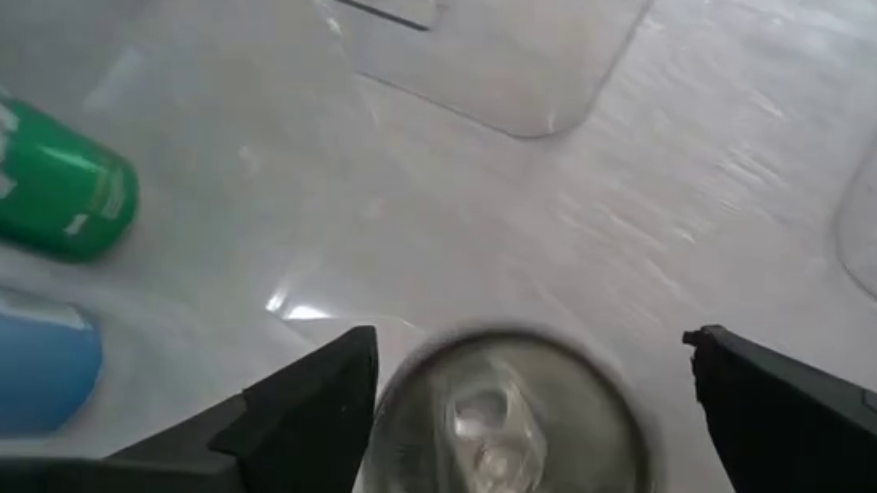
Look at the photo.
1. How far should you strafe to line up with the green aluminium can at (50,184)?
Left 20.9 cm
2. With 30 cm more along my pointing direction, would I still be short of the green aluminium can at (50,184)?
No
